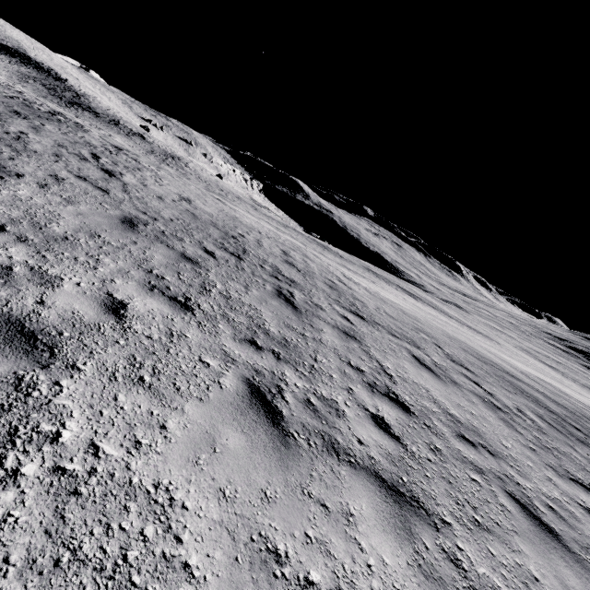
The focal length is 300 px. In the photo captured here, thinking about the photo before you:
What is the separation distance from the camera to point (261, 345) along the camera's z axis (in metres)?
4.84

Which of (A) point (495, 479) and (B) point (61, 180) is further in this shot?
(B) point (61, 180)

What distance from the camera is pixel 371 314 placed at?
33.2 ft

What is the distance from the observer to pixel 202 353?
3881 millimetres

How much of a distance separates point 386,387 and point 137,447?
4.44 metres

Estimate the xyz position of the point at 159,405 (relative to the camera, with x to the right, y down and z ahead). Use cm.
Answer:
(-130, 105, 281)

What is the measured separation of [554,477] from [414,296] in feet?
149

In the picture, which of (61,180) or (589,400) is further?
(589,400)

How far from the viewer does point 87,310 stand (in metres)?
3.57

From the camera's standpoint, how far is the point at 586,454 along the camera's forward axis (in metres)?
7.43

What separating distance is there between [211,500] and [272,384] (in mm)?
1804

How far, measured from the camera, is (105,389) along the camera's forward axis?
269 centimetres

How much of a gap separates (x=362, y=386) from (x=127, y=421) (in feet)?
12.4

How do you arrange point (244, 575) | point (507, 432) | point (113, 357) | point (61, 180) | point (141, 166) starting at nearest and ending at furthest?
point (244, 575), point (113, 357), point (507, 432), point (61, 180), point (141, 166)

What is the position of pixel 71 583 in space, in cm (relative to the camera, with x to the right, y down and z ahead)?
(-117, 150, 154)

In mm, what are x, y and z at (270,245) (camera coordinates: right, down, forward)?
(-1068, -2155, 12891)

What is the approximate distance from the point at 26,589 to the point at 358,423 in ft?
11.4

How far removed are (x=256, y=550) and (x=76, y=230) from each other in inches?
229

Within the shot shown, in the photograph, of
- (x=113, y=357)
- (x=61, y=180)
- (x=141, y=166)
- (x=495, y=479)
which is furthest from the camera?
(x=141, y=166)

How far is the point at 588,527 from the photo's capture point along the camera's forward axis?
4.45 meters

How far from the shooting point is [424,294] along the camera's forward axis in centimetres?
5925

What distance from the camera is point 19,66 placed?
6462cm

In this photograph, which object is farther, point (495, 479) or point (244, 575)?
point (495, 479)
